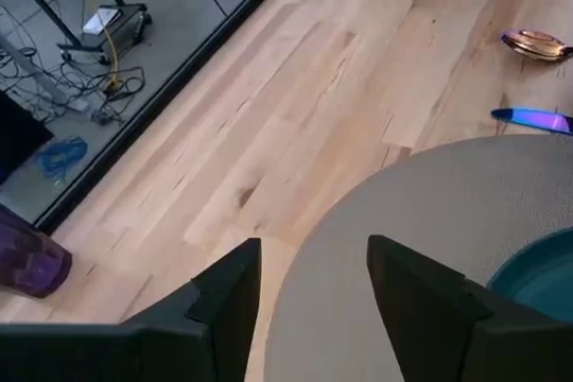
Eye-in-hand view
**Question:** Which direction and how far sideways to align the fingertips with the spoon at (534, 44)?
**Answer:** right by 24.5cm

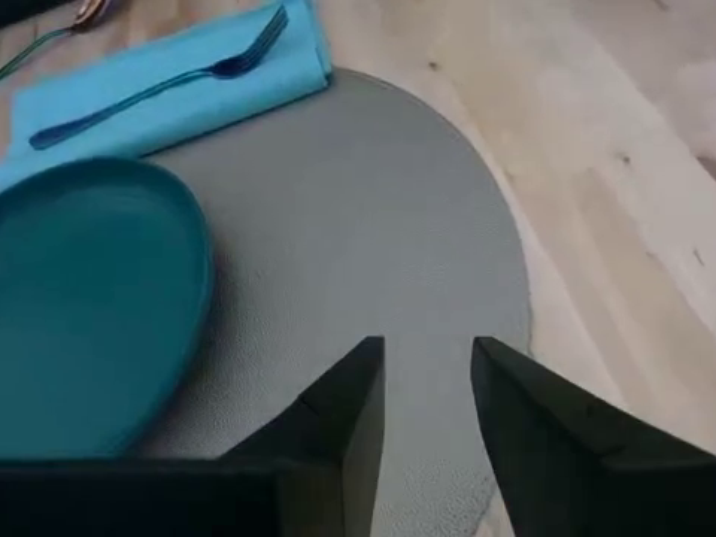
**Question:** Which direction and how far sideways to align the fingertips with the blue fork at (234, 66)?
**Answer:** left by 11.1cm

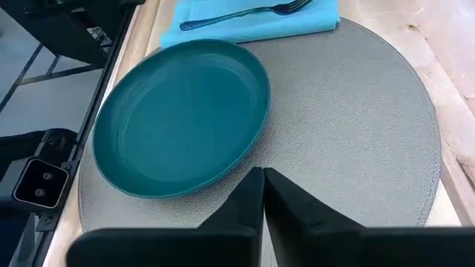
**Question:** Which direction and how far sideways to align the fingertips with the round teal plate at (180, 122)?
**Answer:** left by 7.7cm

